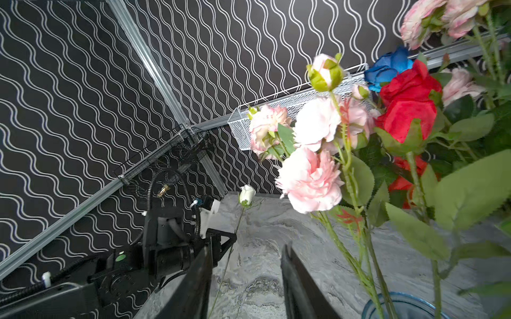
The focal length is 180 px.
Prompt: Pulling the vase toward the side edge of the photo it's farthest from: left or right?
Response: left

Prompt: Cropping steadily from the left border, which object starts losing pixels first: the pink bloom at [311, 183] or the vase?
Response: the pink bloom

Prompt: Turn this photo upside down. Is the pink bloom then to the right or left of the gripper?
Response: left

